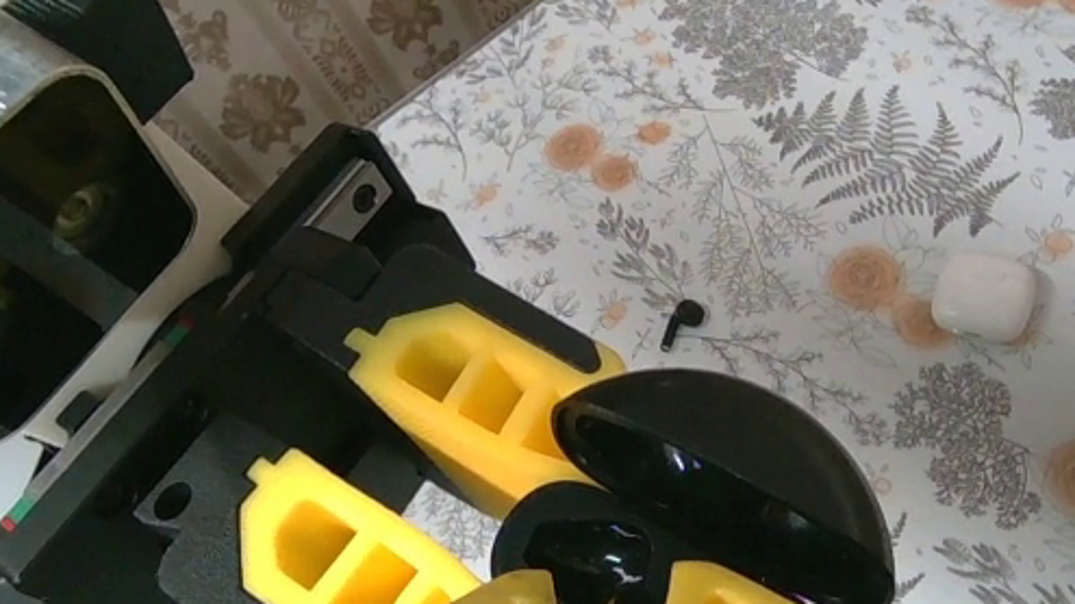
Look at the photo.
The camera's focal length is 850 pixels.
To grasp the lid at 706,455, the gripper must open about 2.3 cm.
A string stretched from the small white box at 987,294 to the lid at 706,455 would measure 36.0 cm.
Depth-wise, of the lid at 706,455 and the small white box at 987,294, the nearer is the lid.
